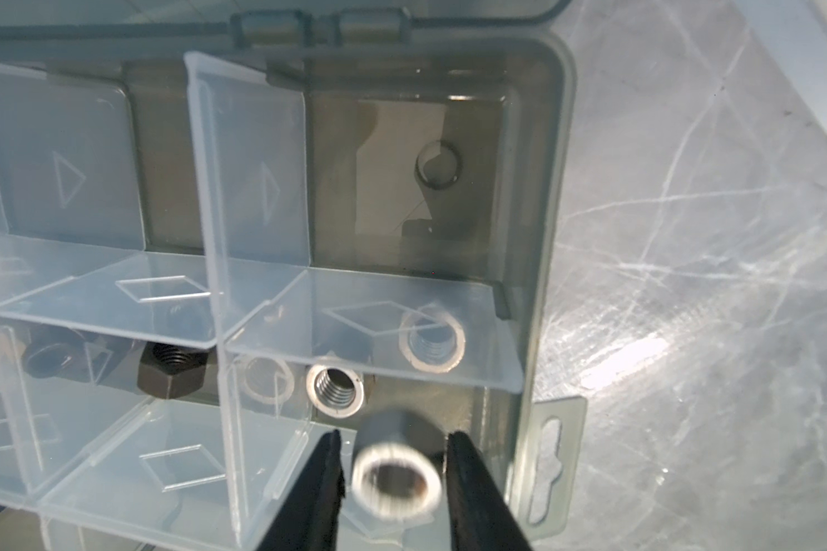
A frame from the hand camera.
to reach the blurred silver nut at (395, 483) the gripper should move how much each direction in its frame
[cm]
right: 0.1cm, down: 0.4cm, back: 0.4cm

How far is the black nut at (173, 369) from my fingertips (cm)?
9.7cm

